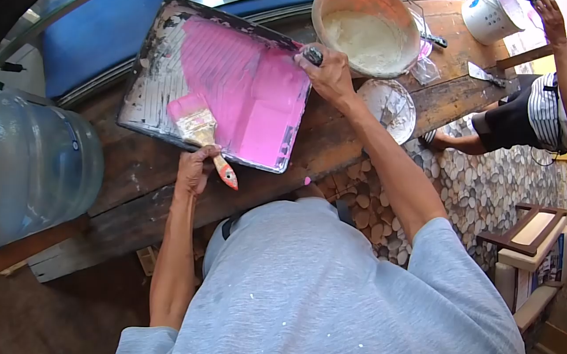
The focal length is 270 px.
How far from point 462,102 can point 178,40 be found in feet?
2.620

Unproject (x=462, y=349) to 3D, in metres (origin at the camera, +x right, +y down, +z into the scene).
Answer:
(0.157, 0.149, 0.162)

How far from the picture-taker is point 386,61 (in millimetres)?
562

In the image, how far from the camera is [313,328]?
24.2cm

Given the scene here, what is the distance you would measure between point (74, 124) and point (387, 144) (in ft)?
1.937

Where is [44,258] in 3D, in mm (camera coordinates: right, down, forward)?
(-694, 245, 535)

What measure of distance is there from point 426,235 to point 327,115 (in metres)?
0.411

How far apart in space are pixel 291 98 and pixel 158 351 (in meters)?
0.525

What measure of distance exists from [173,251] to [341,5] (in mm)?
635

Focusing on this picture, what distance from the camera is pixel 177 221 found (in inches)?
16.71

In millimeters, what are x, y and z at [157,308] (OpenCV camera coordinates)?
(-184, 195, 335)

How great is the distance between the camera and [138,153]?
570 millimetres

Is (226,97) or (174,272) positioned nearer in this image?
(174,272)

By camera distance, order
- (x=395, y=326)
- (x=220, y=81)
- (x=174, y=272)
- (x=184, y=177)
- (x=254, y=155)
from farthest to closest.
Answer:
(x=254, y=155), (x=220, y=81), (x=184, y=177), (x=174, y=272), (x=395, y=326)

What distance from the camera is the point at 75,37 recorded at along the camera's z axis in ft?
1.500

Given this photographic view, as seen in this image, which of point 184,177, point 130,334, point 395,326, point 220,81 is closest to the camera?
point 395,326

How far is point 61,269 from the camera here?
0.554 meters

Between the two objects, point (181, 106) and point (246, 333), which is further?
point (181, 106)

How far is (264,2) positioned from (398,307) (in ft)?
2.204

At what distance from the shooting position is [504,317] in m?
0.170

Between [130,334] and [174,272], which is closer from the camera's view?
[130,334]

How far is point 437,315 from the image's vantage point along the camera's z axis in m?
0.216

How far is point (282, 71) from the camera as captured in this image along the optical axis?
1.890 ft
